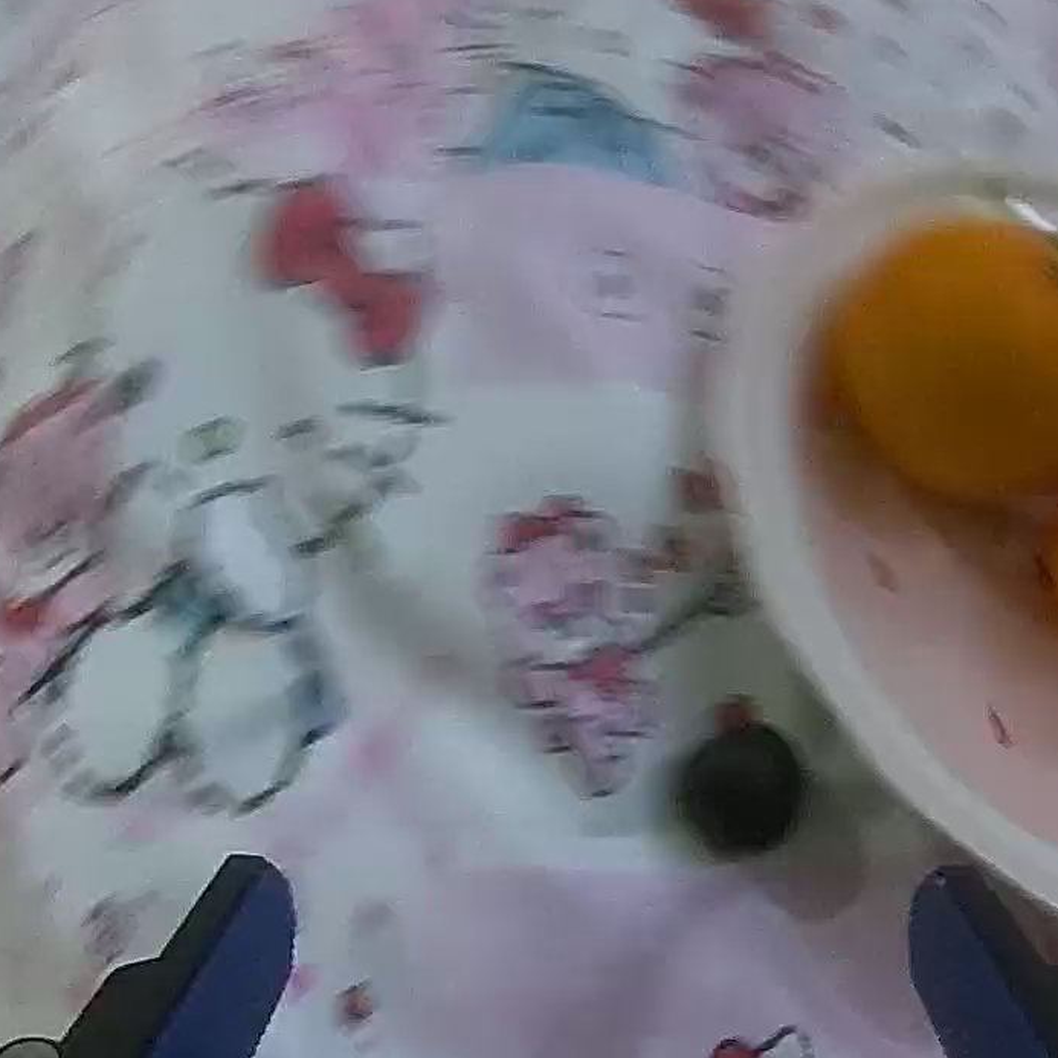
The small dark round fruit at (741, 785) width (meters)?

0.023 meters

